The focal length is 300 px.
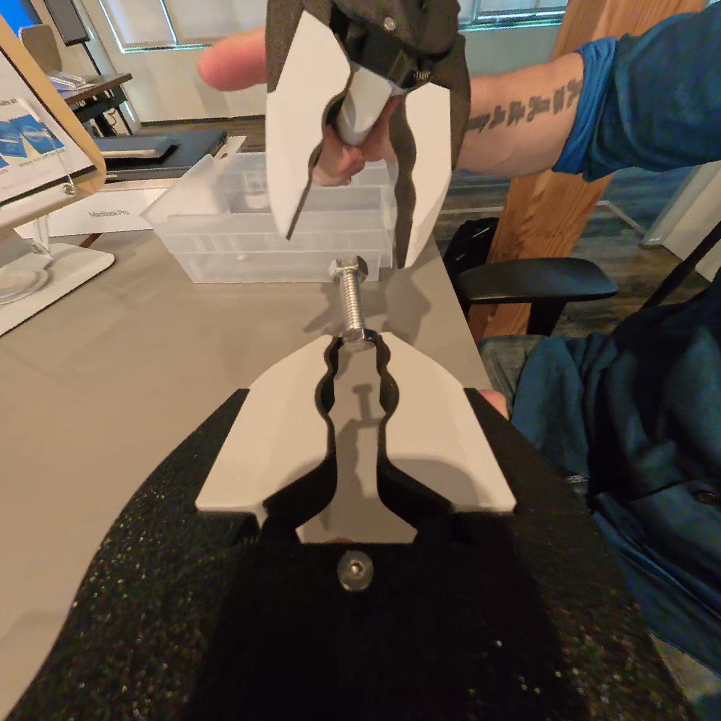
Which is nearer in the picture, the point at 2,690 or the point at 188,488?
the point at 188,488

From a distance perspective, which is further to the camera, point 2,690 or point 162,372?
point 162,372

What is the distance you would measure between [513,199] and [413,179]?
3.088 feet

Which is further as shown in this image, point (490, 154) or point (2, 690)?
point (490, 154)

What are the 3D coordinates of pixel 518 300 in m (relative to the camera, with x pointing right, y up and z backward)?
(0.239, 0.090, -0.456)

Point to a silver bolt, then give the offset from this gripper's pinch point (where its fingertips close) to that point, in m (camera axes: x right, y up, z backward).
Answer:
(352,304), offset (-0.003, 0.016, 0.006)

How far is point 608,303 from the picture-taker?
152.7cm

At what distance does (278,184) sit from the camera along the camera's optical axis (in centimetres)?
13.1

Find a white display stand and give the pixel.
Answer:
(75, 261)

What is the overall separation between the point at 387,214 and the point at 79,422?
1.466 ft

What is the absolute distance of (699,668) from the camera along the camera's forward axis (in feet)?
0.866

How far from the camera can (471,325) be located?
1.251 meters

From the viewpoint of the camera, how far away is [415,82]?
0.157 metres

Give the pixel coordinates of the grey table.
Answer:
(156, 370)

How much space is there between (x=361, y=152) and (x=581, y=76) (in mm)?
259

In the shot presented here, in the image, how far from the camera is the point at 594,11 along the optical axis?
56.5 cm

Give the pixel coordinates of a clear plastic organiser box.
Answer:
[234,242]

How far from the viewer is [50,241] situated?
0.540m

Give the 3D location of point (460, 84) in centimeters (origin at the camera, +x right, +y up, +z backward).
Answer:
(5.3, 14.5, -15.9)

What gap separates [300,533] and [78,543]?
0.546ft

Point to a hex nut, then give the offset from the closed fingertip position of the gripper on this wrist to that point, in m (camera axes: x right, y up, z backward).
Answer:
[348, 264], offset (-0.005, 0.035, 0.003)

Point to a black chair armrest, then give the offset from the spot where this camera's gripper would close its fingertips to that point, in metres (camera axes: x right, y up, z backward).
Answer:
(538, 281), offset (0.277, 0.113, -0.325)

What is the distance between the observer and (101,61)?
355.8 cm
